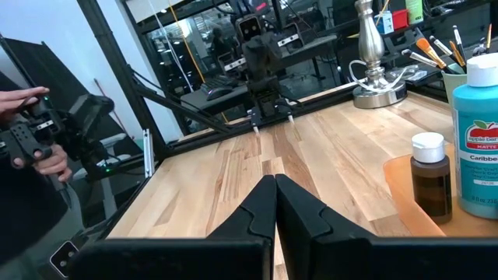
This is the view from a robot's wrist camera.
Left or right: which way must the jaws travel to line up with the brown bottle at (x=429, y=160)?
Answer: That's right.
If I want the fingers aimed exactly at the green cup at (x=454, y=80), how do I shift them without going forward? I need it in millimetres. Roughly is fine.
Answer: I'd say 274 millimetres right and 10 millimetres up.
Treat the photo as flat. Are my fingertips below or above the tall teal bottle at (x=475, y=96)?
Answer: The fingertips appear below the tall teal bottle at (x=475, y=96) in the photo.
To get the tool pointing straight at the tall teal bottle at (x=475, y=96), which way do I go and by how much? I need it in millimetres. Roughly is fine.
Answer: 182 millimetres right and 15 millimetres up should do it.
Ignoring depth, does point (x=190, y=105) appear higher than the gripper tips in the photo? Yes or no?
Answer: Yes.
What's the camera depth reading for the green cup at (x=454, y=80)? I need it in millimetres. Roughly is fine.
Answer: 357 millimetres from the camera.
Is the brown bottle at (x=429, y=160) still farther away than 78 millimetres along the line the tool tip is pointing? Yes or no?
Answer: yes
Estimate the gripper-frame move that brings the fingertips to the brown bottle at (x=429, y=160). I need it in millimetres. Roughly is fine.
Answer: The TCP reaches the brown bottle at (x=429, y=160) after a tool-frame translation of 162 millimetres right, 50 millimetres down and 128 millimetres forward.
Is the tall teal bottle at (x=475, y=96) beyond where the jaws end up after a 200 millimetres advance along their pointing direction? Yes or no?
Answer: no
